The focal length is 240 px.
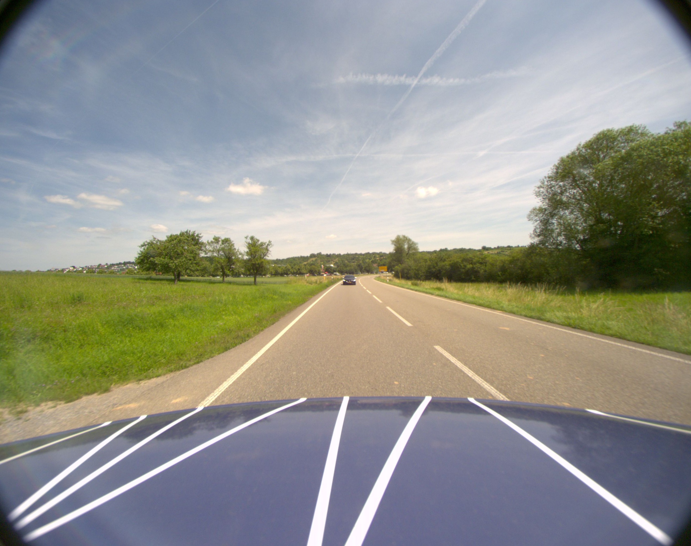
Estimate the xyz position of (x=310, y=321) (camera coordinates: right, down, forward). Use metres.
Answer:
(-1.29, 1.63, 8.67)

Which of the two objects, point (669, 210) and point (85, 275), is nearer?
point (669, 210)

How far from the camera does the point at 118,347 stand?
5465 millimetres

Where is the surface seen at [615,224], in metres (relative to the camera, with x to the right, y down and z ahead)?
(23.94, -4.60, 21.66)

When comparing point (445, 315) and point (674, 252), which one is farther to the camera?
point (674, 252)

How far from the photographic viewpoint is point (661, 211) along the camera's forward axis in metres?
19.7

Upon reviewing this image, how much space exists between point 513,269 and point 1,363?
154ft

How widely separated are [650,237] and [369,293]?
80.6 feet

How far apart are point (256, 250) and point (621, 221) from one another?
3501cm

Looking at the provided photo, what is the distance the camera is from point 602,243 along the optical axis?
21547 mm

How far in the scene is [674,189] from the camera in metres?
18.5

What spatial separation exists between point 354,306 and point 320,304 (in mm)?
2007

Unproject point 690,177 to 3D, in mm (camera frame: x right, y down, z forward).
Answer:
(25584, -7296, 18060)

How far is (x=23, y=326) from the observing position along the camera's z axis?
5.71m

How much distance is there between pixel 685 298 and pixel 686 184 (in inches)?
365

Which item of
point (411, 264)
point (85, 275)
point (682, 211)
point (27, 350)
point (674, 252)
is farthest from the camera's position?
point (411, 264)

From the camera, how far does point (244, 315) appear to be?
986 centimetres

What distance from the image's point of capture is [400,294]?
18.8 metres

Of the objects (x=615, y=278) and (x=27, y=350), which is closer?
(x=27, y=350)

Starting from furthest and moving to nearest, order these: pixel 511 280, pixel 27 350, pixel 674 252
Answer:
1. pixel 511 280
2. pixel 674 252
3. pixel 27 350

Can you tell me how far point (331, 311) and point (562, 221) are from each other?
106 feet

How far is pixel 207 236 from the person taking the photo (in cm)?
3730

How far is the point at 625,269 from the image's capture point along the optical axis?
75.2 feet
